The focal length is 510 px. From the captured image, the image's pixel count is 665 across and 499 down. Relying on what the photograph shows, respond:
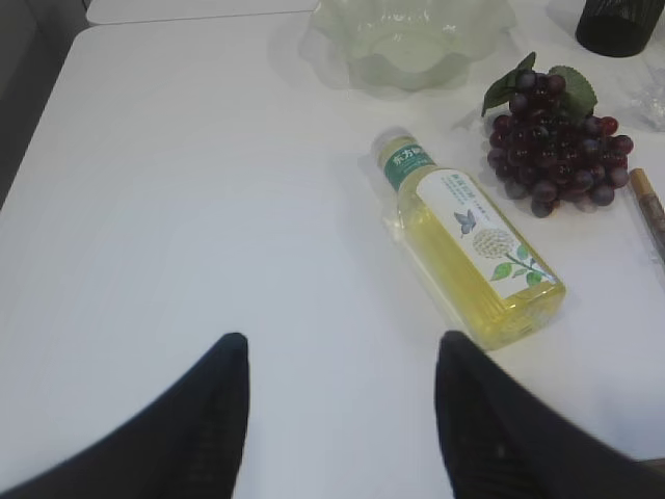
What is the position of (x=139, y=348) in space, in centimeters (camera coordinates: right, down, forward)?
(-14.3, 8.6, 38.2)

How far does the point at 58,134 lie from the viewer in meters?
0.53

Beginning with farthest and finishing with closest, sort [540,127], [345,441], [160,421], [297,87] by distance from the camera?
[297,87]
[540,127]
[345,441]
[160,421]

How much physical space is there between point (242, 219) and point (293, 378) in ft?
0.52

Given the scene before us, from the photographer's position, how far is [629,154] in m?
0.49

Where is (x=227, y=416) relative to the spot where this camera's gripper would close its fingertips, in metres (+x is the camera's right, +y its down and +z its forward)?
(-0.023, 0.004, -0.021)

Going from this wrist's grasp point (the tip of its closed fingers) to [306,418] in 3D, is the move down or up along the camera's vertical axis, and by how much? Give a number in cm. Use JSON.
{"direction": "down", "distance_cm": 9.4}

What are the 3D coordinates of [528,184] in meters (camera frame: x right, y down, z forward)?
(0.167, -0.041, 0.438)

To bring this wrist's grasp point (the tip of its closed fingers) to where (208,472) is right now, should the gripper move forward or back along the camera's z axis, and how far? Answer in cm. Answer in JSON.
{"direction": "back", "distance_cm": 3.3}

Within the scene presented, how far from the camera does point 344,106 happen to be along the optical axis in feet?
1.80

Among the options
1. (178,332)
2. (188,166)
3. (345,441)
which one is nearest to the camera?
(345,441)

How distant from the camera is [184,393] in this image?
9.0 cm

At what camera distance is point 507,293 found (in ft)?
1.09

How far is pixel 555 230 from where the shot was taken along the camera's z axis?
17.22 inches

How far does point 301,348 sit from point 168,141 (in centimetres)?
27.1

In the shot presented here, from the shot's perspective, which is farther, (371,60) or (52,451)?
(371,60)

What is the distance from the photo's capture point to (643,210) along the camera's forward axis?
44.3 cm

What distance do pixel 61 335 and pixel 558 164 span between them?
1.344 ft

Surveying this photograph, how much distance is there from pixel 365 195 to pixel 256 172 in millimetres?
109

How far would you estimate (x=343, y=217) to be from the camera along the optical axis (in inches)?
17.87

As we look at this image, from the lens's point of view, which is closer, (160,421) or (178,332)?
(160,421)

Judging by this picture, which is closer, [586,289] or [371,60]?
[586,289]

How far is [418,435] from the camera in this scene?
0.34m

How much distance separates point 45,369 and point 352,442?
22.8 centimetres

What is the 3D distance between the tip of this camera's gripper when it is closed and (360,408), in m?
0.25

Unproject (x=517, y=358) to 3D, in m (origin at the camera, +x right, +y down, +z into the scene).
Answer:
(0.132, 0.090, 0.368)

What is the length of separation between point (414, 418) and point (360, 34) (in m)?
0.45
